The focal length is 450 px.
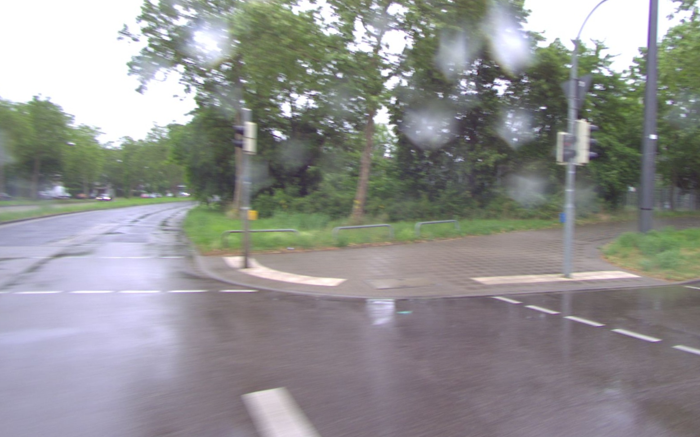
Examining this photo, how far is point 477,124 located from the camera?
20482 millimetres

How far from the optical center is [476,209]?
20.1 meters

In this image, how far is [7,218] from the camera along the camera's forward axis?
67.6 ft

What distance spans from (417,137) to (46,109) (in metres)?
59.7

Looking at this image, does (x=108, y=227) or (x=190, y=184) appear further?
(x=190, y=184)

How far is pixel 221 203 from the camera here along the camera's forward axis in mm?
34883

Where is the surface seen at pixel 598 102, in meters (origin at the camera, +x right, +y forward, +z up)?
(14.01, 24.26, 6.27)

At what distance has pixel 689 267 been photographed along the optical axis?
31.0 ft

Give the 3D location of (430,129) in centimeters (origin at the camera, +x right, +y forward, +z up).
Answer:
(395, 2160, 422)

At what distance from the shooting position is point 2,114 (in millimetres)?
43186

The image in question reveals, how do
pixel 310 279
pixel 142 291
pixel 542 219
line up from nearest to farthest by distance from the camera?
1. pixel 142 291
2. pixel 310 279
3. pixel 542 219

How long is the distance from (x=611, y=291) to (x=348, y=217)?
11692 millimetres

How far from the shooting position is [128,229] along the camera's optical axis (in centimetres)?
1916

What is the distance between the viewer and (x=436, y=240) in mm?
13625

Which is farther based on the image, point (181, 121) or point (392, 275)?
point (181, 121)

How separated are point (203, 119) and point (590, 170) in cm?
2308

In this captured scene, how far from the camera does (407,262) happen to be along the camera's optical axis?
9915 millimetres

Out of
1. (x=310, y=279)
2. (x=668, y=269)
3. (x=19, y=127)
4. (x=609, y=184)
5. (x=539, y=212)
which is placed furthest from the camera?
(x=19, y=127)

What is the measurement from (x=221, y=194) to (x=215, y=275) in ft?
87.8

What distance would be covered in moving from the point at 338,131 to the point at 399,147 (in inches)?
230

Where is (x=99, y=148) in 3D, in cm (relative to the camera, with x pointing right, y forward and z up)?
(-4391, 8088, 1181)

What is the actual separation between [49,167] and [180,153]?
132 feet

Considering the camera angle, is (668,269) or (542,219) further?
(542,219)
